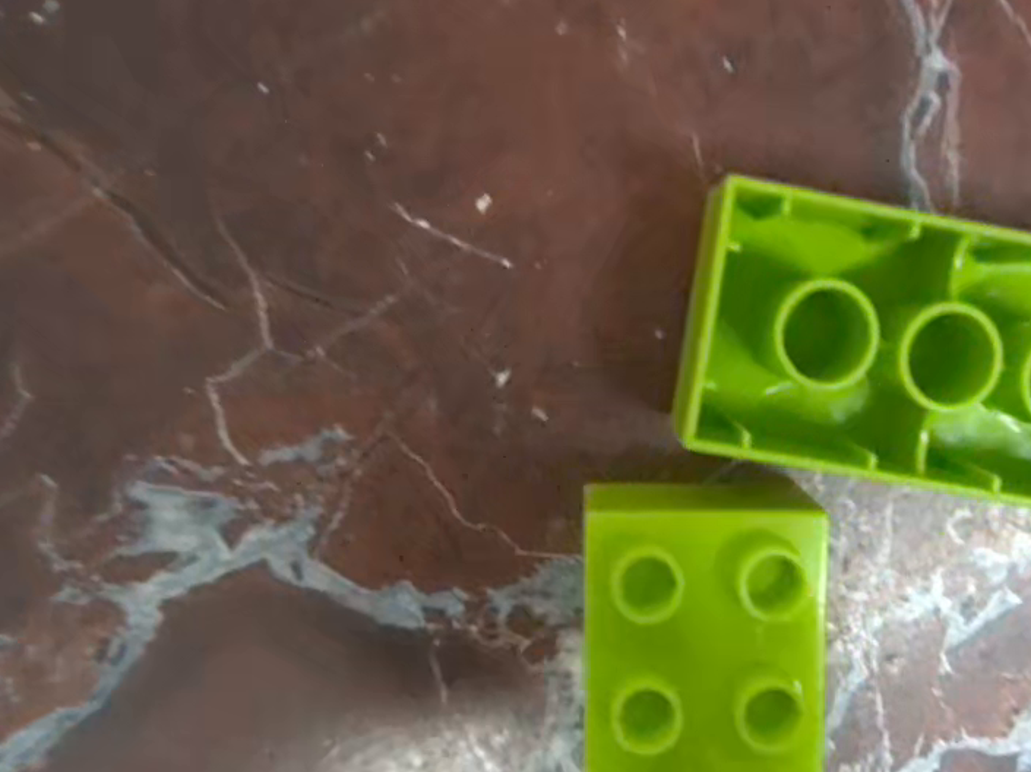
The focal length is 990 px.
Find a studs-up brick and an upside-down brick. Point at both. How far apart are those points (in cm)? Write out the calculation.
Studs-up brick: pixel (702, 744), depth ≈ 12.8 cm
Upside-down brick: pixel (943, 350), depth ≈ 12.8 cm
Offset across the image ≈ 5.7 cm
Depth offset = 12.8 - 12.8 = 0.0 cm
Distance = √(offset across the image² + depth offset²) = √(5.7² + 0.0²) = 5.7 cm
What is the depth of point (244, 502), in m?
0.14
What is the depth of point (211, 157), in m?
0.14
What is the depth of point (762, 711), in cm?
12.8
